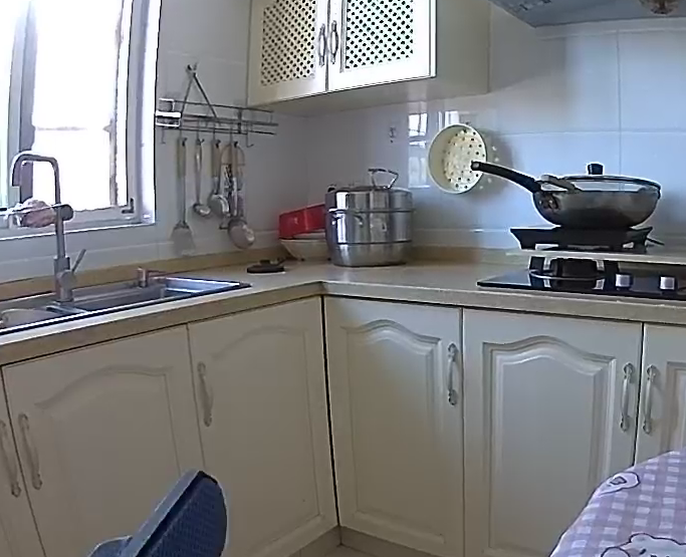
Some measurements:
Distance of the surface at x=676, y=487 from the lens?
The range from the camera to the surface at x=676, y=487 is 52.8 centimeters.
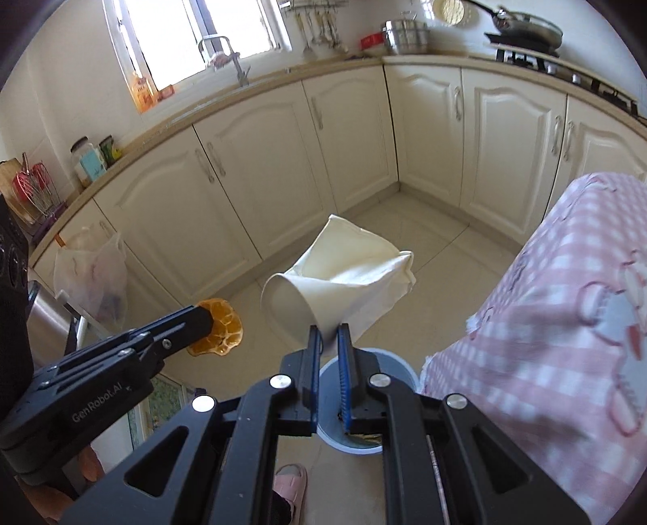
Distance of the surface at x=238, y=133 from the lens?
The range from the camera to the surface at x=238, y=133 is 73.6 centimeters.
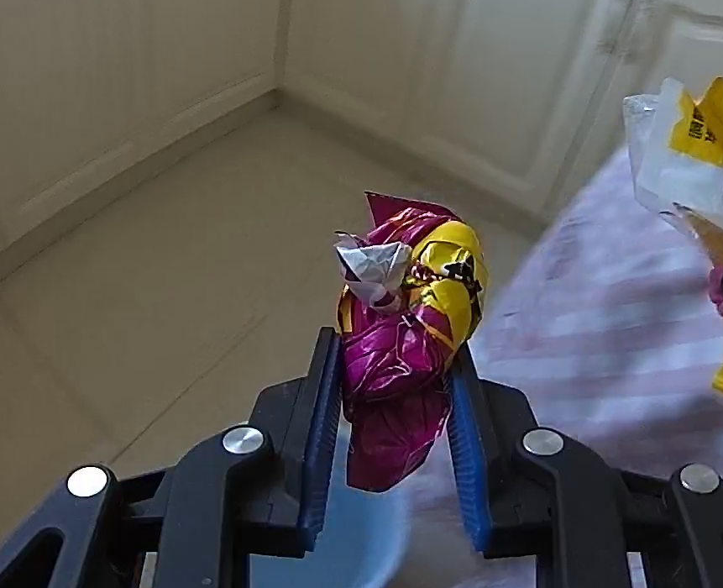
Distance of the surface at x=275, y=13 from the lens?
The range from the camera to the surface at x=275, y=13 is 117.7 centimeters.
